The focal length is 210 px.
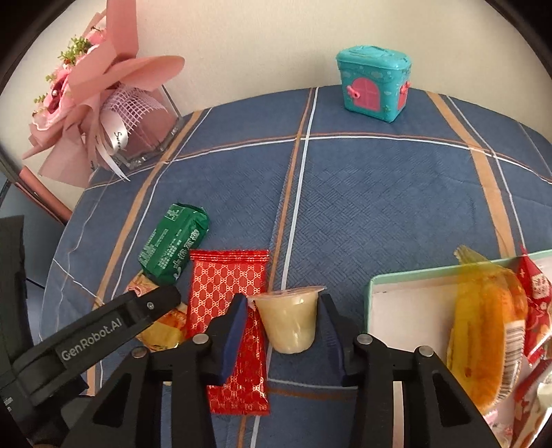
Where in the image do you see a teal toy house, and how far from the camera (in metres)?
[372,83], 0.166 metres

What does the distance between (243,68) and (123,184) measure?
0.970 ft

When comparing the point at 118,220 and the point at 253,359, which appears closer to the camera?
the point at 253,359

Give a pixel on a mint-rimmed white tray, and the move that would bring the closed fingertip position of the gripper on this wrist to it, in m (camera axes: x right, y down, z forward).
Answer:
(383,293), offset (0.066, -0.003, -0.007)

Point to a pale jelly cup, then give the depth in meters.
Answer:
[288,318], 0.109 meters

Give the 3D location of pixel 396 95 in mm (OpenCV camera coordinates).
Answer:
(131, -163, 167)

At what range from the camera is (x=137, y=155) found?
1.000 ft

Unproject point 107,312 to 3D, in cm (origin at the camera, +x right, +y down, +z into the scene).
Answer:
(-8.0, 3.2, 7.0)

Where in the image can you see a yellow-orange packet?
[483,331]

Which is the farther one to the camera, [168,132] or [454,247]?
[168,132]

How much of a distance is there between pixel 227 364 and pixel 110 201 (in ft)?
1.266

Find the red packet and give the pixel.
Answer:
(219, 294)

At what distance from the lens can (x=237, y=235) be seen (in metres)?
0.176

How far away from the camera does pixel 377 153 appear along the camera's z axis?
178 mm

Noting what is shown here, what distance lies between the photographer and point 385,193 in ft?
0.514

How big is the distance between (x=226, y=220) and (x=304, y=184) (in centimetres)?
7.7

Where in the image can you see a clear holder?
[150, 146]

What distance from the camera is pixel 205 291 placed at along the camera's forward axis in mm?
136

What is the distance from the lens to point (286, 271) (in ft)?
0.496

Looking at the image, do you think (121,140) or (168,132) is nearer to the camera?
(121,140)

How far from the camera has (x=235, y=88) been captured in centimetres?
30.2

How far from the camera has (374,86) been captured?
168mm

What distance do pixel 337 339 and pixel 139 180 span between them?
357 mm
